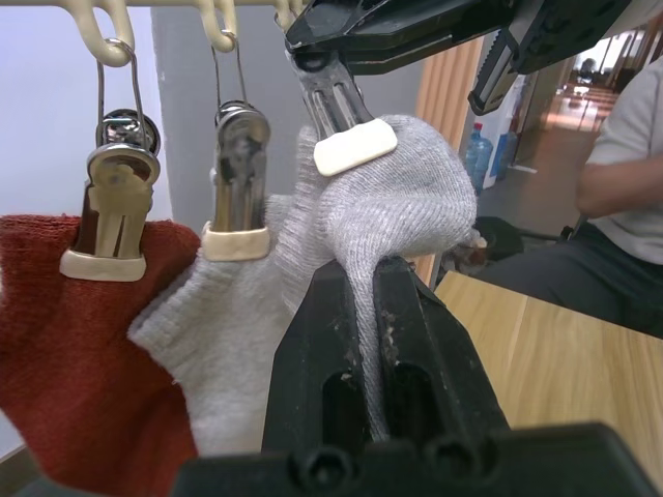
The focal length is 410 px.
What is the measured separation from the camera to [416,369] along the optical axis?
62 mm

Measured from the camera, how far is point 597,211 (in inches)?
33.69

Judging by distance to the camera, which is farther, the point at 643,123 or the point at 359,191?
the point at 643,123

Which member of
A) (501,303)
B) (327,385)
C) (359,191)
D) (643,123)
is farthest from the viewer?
(643,123)

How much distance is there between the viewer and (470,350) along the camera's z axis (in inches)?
2.68

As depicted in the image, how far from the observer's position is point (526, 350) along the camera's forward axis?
0.416m

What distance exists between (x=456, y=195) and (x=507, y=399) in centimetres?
32.6

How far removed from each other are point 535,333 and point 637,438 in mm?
124

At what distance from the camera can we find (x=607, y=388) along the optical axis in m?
0.381

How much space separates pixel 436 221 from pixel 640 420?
38.7cm

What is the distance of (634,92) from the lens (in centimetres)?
81.0

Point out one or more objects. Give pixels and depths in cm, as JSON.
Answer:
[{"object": "end clip", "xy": [346, 128], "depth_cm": 11.3}]

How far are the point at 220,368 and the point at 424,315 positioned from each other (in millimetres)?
103

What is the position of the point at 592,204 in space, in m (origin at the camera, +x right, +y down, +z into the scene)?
(0.551, -0.094, 0.855)

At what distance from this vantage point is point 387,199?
102mm

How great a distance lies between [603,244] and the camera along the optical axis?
2.944 feet

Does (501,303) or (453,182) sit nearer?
(453,182)

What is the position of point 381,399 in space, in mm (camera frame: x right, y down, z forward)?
(9, 25, 68)
